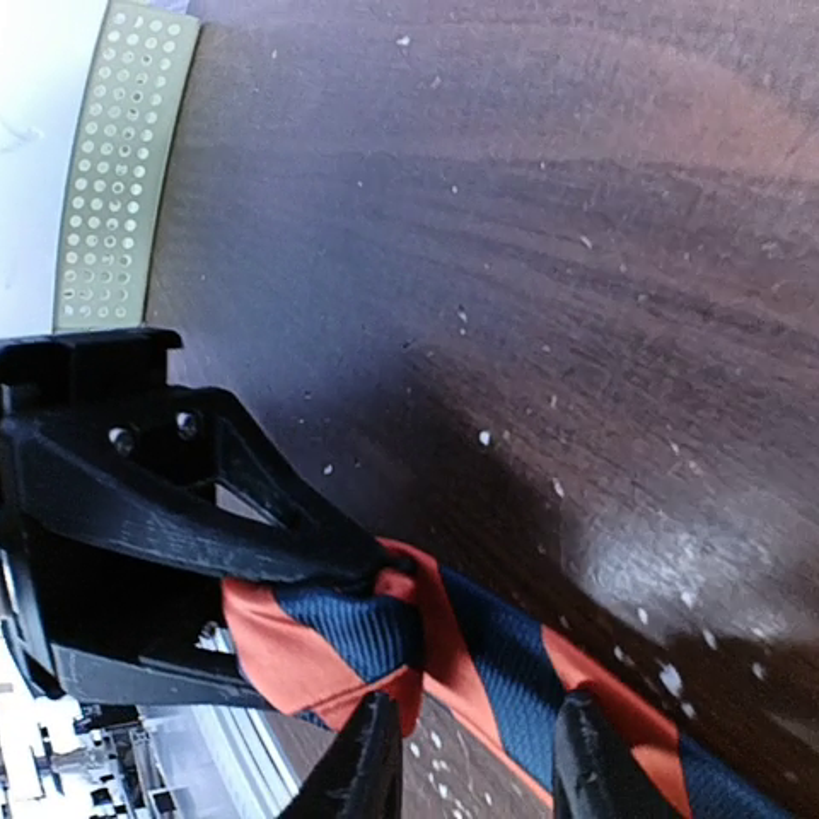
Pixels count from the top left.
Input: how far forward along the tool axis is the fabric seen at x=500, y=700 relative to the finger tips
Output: approx. 0.009 metres
